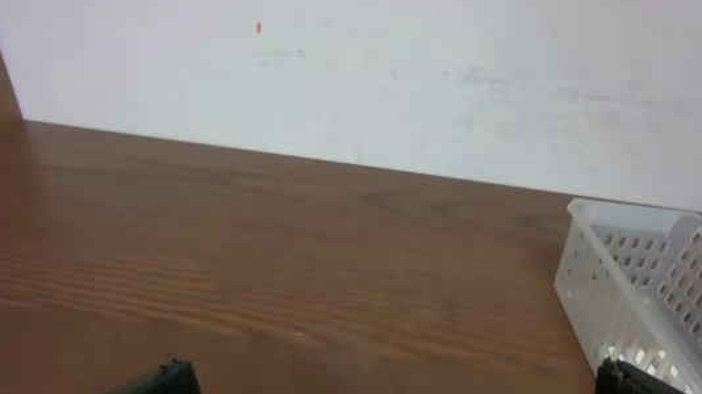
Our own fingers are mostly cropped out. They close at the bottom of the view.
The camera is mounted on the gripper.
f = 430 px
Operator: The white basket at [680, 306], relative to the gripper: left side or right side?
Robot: I'd say right.
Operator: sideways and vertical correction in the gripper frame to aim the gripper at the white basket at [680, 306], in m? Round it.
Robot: Move the gripper 0.27m to the right and 0.16m down.
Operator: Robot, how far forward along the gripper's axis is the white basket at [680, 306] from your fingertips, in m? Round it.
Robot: 0.25m along the approach axis.
